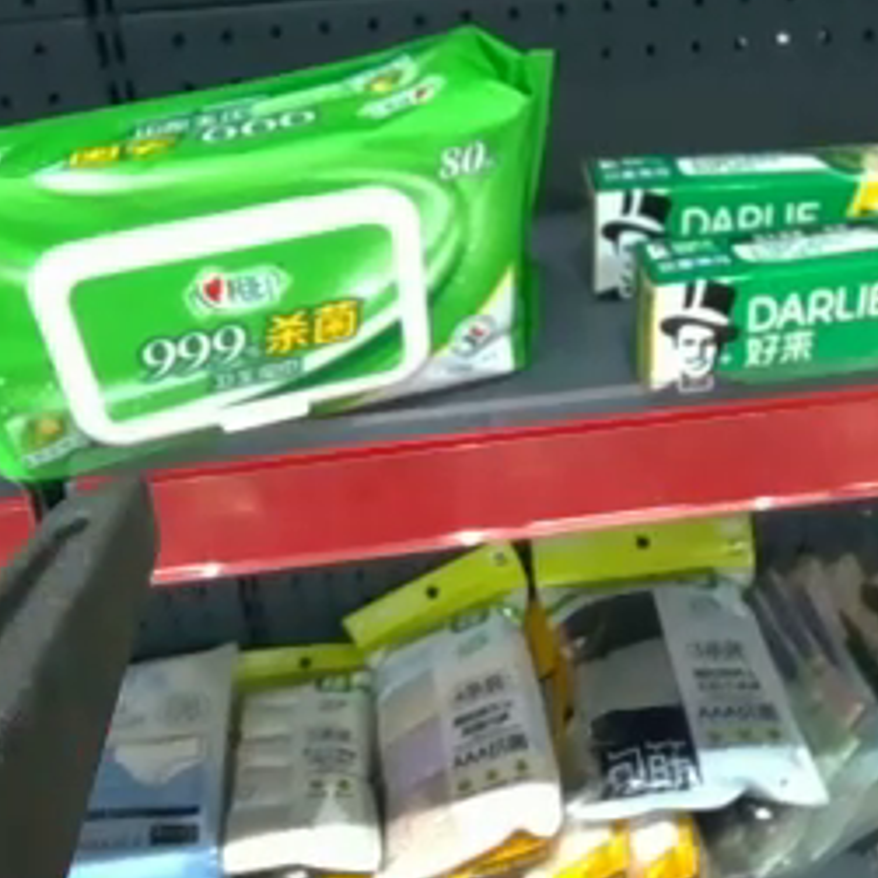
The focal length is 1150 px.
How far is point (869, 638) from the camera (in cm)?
90.9
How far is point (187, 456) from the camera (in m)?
0.397
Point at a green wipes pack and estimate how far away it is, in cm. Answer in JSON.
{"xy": [229, 257], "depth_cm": 34.4}
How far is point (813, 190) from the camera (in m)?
0.451
